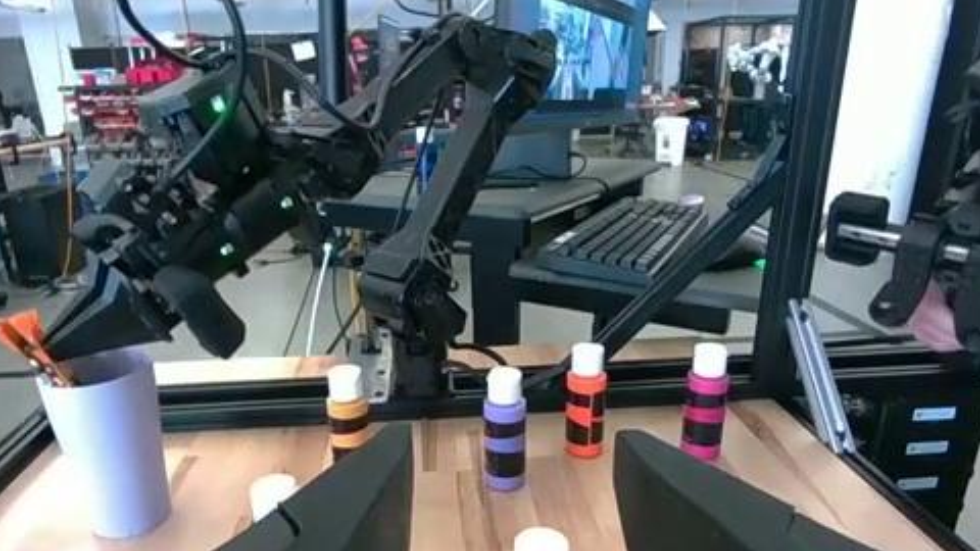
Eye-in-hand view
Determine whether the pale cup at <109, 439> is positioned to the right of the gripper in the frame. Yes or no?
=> no
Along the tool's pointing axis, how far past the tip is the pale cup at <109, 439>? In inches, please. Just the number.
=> 12.2
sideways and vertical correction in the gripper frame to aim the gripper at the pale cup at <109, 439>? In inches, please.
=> 9.9 left, 6.6 down
